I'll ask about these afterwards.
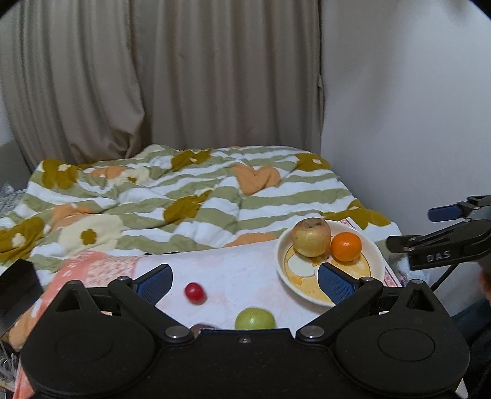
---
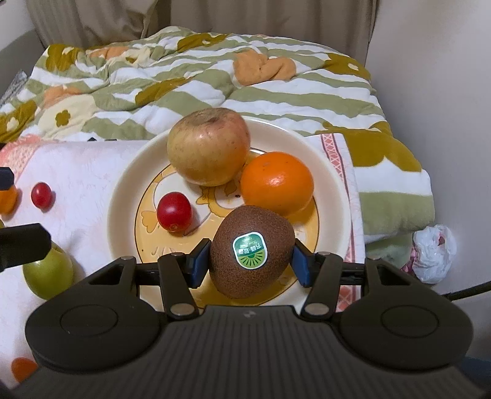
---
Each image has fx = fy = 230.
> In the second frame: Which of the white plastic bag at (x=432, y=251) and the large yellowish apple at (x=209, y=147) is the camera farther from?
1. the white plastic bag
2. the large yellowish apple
1.
